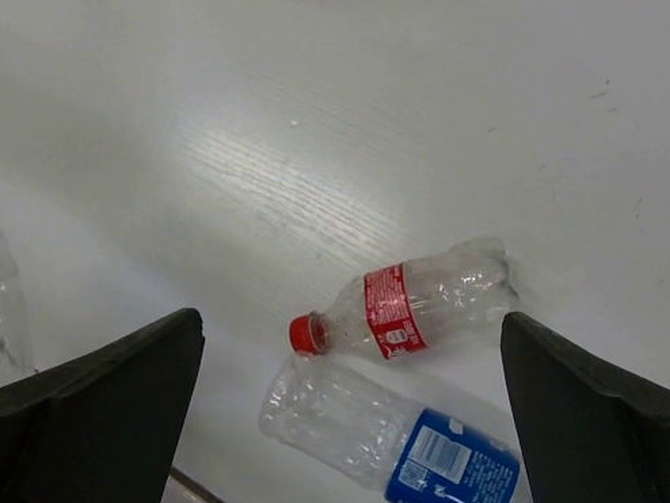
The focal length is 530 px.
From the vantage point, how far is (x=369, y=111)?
413 mm

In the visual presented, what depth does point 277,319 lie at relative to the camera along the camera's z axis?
411 millimetres

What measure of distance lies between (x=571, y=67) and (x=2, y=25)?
19.68 inches

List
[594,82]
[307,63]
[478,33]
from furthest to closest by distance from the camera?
[307,63]
[478,33]
[594,82]

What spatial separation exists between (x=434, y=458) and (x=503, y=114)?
247mm

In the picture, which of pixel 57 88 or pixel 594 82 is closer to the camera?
pixel 594 82

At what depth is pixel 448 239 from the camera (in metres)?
0.39

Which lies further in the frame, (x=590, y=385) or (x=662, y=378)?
(x=662, y=378)

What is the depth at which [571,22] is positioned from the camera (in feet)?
1.26

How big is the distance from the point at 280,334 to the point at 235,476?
0.367 feet

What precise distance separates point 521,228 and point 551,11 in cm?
16.7

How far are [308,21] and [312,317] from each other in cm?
24.1

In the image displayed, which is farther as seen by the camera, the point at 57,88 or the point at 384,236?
the point at 57,88

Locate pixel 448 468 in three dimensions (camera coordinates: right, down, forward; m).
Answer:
(0.068, 0.130, 0.312)

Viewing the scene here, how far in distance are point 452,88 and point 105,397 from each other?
14.24 inches

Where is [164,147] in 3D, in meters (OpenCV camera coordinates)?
(-0.141, -0.087, 0.451)

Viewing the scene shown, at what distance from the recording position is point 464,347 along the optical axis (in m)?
0.38

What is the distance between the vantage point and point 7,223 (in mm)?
477

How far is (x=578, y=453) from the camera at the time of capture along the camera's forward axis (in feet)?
0.30

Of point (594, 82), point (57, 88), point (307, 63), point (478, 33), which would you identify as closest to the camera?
point (594, 82)

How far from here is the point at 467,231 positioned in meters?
0.39

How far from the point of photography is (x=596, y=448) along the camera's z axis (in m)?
0.08

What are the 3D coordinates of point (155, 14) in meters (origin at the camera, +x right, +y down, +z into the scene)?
(-0.155, -0.205, 0.468)
